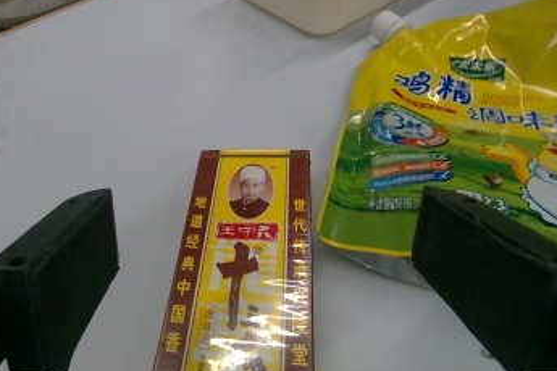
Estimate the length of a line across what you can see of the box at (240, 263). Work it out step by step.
Physical size ≈ 5.7 cm
Edges: (176, 263), (310, 263)
Size in the image = 310 - 176 = 134 px
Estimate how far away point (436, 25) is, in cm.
24.8
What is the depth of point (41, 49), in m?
0.332
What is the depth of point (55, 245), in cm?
6.9
